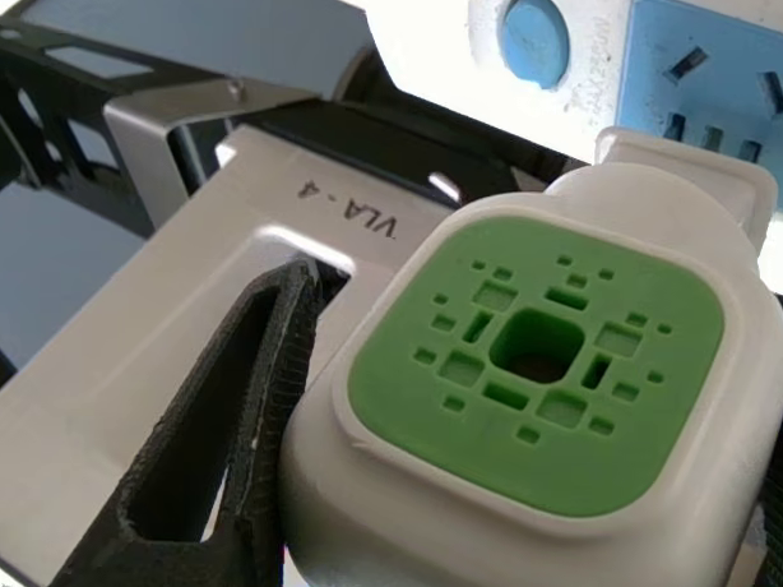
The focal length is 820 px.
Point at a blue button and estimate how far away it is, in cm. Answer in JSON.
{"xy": [531, 27], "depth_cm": 14.9}
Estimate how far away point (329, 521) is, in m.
0.088
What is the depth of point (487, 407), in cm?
8.7
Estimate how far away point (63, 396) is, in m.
0.377
